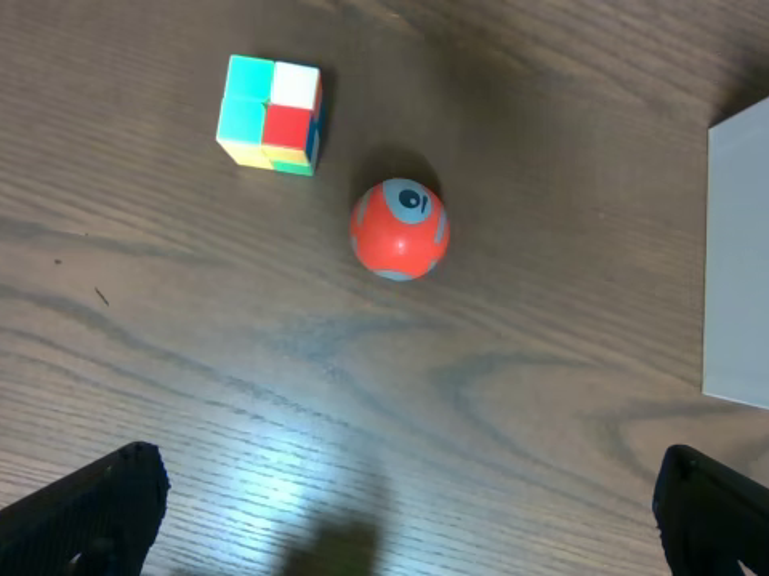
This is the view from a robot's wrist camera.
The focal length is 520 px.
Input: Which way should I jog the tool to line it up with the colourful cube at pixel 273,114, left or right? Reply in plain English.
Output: In the photo, the colourful cube at pixel 273,114 is found to the left of the gripper.
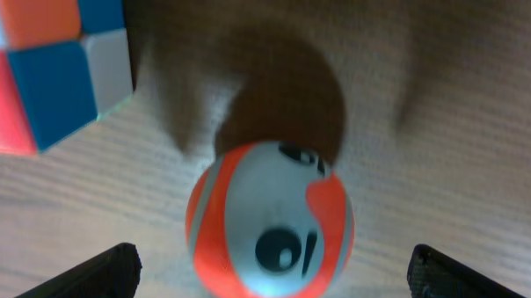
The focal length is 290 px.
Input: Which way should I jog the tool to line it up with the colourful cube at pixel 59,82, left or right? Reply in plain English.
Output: In the photo, the colourful cube at pixel 59,82 is found to the left of the gripper.
